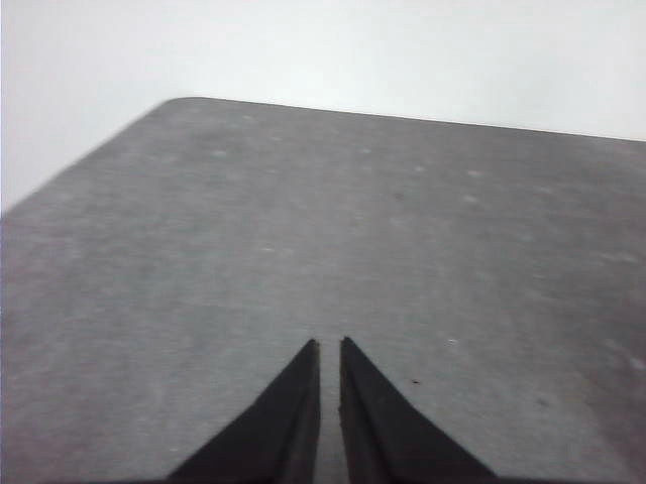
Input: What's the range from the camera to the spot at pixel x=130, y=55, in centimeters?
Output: The spot at pixel x=130, y=55 has a depth from the camera of 67.1 cm.
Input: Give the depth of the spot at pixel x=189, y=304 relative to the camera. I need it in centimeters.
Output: In this image, the depth of the spot at pixel x=189, y=304 is roughly 31.0 cm.
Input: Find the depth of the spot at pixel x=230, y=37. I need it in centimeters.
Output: The spot at pixel x=230, y=37 appears at a camera distance of 65.3 cm.
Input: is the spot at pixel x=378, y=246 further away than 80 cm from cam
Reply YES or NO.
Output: NO.
